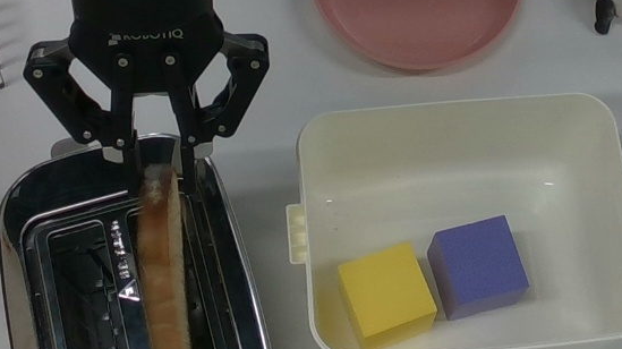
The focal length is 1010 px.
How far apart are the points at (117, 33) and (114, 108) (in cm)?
6.2
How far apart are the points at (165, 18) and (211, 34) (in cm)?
4.0
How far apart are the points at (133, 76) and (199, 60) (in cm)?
3.8
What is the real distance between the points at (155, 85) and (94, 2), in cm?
7.1
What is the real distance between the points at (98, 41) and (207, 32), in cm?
5.9
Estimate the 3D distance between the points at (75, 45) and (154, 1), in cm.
6.7
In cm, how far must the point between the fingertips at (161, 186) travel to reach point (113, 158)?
3.8
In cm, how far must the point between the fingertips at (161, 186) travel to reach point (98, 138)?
5.4
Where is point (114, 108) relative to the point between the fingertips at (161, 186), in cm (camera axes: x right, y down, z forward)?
-1.6, -4.9, -5.4
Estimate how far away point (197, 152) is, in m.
0.601
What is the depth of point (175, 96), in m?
0.567
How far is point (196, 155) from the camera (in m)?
0.603
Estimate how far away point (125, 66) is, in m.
0.550
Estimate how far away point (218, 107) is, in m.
0.599
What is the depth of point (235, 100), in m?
0.578
